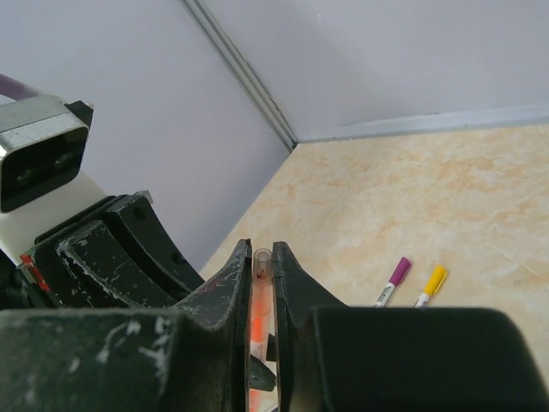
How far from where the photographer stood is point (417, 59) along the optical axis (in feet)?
1.844

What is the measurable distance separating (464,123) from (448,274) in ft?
1.015

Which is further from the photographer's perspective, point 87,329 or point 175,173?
point 175,173

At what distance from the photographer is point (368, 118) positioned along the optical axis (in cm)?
72.6

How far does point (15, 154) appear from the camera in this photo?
0.427 feet

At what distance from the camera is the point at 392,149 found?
634 millimetres

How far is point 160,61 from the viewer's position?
70.6cm

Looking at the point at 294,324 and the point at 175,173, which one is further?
the point at 175,173

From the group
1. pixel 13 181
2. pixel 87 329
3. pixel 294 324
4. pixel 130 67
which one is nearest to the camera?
pixel 87 329

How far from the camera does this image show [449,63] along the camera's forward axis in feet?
1.753

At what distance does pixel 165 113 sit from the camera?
0.722 m

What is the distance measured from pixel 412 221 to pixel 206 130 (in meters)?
0.507

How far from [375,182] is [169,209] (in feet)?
1.443

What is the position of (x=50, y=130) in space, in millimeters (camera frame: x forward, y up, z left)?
(140, 33, 94)

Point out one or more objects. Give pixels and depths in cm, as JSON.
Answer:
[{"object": "purple-capped pen", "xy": [393, 280], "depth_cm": 43.3}, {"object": "yellow-capped pen", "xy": [429, 284], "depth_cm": 40.1}]

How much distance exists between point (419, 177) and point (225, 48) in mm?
528

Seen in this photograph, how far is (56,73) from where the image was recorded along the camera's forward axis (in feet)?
1.953

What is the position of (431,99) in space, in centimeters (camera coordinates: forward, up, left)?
(60.1, 19.7, -28.4)
